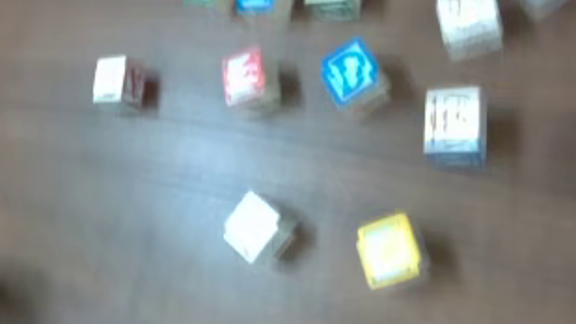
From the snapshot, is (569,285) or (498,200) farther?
(498,200)

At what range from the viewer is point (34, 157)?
0.530m

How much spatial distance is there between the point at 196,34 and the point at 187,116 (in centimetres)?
7.0

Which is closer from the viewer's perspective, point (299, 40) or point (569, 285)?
point (569, 285)

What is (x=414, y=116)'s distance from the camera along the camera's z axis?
0.400 meters

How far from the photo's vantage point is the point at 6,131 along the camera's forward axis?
1.821ft

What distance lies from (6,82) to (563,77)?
481mm

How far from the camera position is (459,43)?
388mm

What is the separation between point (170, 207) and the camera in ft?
1.497

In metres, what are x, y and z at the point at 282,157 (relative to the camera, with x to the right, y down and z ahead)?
(-0.005, -0.003, 0.430)

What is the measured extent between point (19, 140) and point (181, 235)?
0.214m

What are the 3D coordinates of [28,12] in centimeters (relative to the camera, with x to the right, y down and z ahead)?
(-26.3, -15.3, 58.6)

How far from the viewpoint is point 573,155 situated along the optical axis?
1.180 ft

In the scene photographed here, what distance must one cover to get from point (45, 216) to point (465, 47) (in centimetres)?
35.9

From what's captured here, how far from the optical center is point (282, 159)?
16.92 inches

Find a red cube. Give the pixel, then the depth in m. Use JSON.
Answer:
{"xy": [248, 75], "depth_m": 0.424}

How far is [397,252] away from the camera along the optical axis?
0.352m

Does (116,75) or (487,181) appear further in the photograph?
(116,75)

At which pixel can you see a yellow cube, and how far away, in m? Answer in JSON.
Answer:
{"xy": [388, 252], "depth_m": 0.354}
